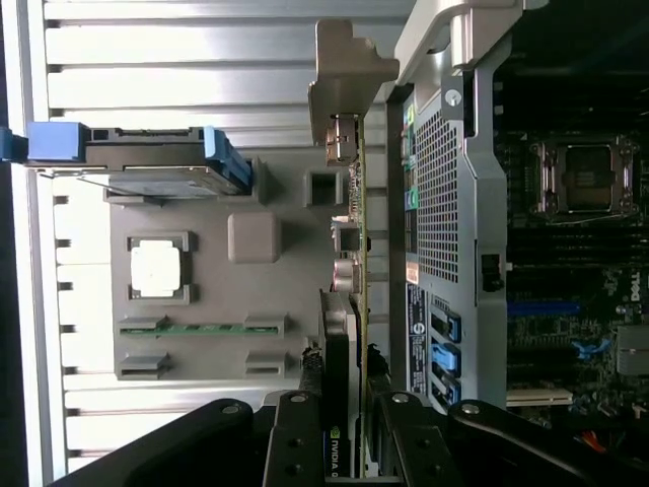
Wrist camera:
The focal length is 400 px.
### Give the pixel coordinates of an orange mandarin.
no orange mandarin visible

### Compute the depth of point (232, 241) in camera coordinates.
around 0.230 metres

